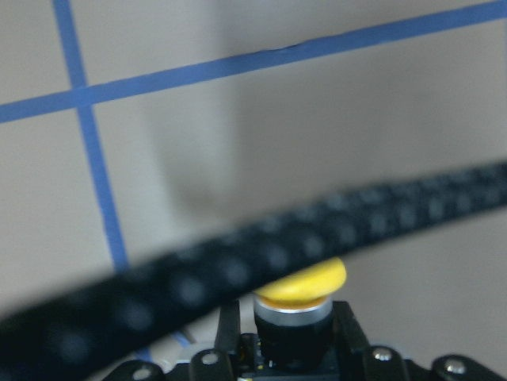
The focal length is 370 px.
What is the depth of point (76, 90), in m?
0.220
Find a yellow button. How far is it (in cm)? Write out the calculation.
Pixel: (312, 283)
Edge pixels: (270, 301), (345, 270)
Size in the image = √((345 − 270)² + (301 − 270)²) = 81 px
True size ≈ 3.1 cm
Distance from the camera = focal length × true size / size in the image = 370 × 3.1 / 81 = 14.2 cm
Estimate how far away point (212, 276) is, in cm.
14.2
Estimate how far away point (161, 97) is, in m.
0.220
